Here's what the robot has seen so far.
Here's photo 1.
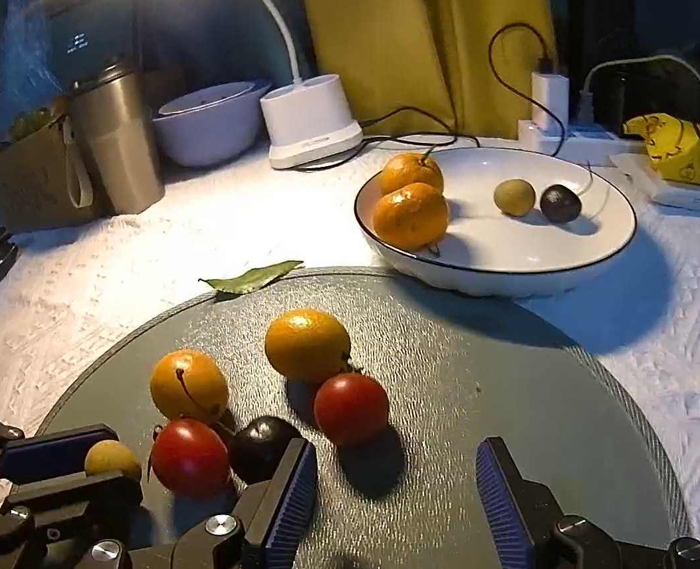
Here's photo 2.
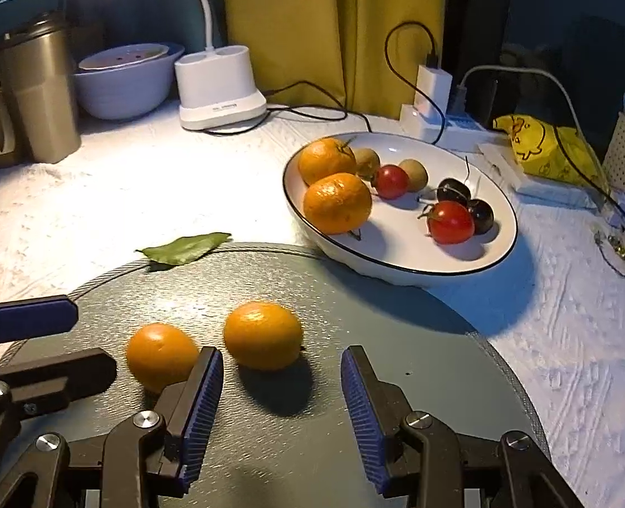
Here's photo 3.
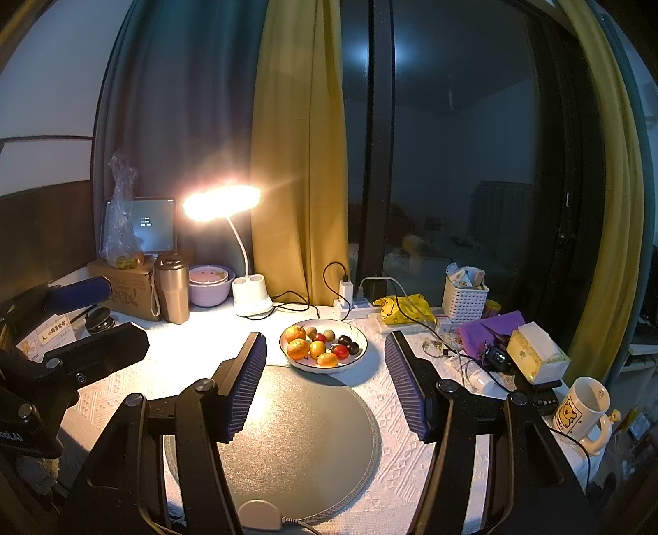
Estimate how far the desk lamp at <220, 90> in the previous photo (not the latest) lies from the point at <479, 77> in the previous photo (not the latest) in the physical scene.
Looks like 31.2 cm.
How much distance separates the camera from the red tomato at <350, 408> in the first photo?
It's roughly 13.7 cm from the lens.
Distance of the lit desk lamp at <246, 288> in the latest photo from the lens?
Somewhere near 64.6 cm.
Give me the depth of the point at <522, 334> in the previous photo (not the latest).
Its depth is about 18.5 cm.
